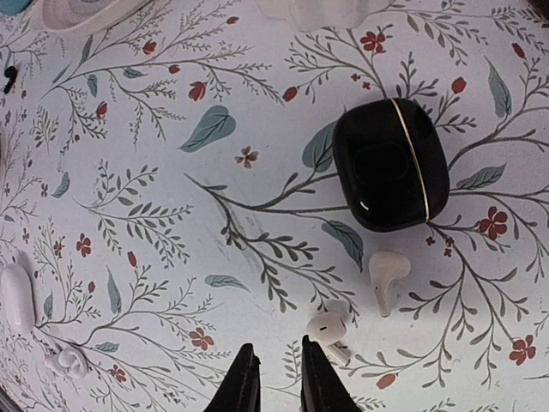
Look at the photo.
- farther from lens, the closed black case at <392, 164> or the white earbud at <326, 326>: The white earbud
- range to the surface at <232, 179>: 14.3 centimetres
- camera-to-cream earbud at <386, 275> distance: 12.4 centimetres
